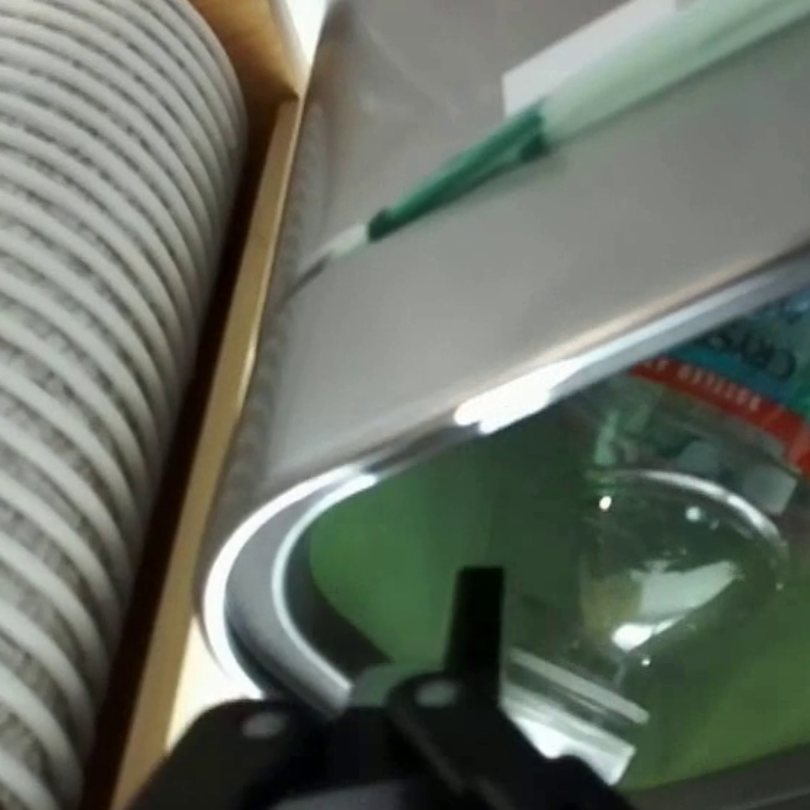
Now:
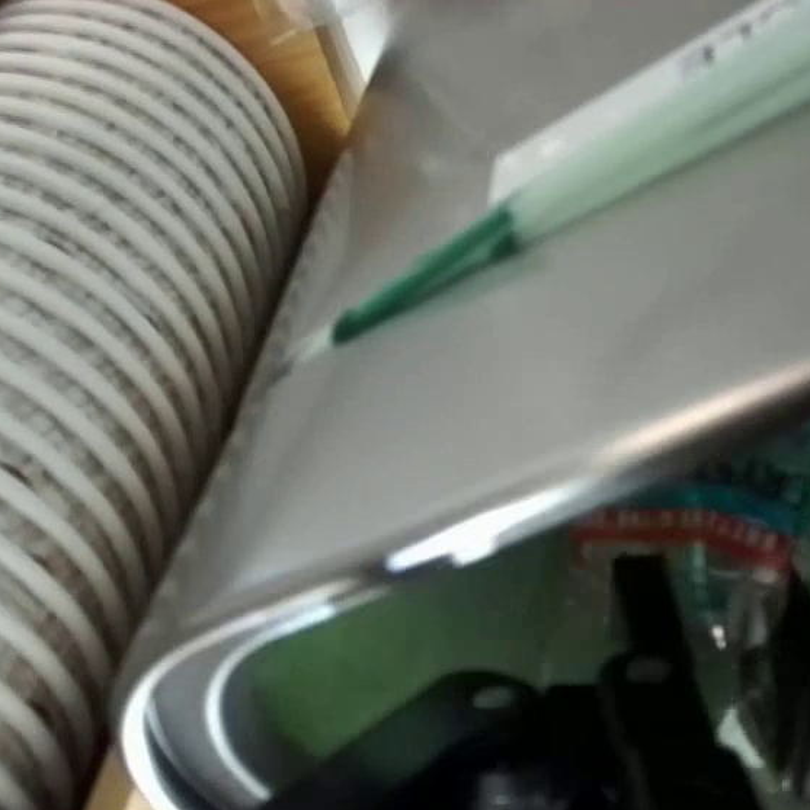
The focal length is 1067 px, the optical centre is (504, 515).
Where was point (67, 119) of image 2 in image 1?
[36, 56]
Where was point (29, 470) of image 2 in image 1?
[53, 385]
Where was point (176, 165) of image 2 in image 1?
[140, 102]
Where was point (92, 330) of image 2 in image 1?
[90, 257]
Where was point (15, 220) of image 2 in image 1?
[6, 151]
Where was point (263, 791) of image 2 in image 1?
[315, 654]
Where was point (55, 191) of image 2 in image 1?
[37, 125]
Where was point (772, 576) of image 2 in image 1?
moved
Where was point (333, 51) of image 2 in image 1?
out of view
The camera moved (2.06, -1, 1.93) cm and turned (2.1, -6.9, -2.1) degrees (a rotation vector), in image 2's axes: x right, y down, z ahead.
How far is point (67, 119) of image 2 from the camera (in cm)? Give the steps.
Same point in image 1: (36, 56)
Lens distortion: small
Corrected for the turn = (36, 56) rotated by (-2.1, 6.9, 2.1) degrees = (203, 106)
Parallax in x = 203 - 67 = 136 px
Pixels from centre = 203 - 504 = -301 px
Depth = (focal length * move right - pixels from centre * move ahead) / parallax = (1067 * 2.06 - (-301) * 1.93) / 136 = (2198.02 - (-580.93)) / 136 = 2778.95 / 136 = 20.4 cm
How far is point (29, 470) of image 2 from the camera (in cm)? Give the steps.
Same point in image 1: (53, 385)
Lens distortion: small
Corrected for the turn = (53, 385) rotated by (-2.1, 6.9, 2.1) degrees = (203, 416)
Parallax in x = 203 - 29 = 174 px
Pixels from centre = 203 - 504 = -301 px
Depth = (focal length * move right - pixels from centre * move ahead) / parallax = (1067 * 2.06 - (-301) * 1.93) / 174 = (2198.02 - (-580.93)) / 174 = 2778.95 / 174 = 16.0 cm
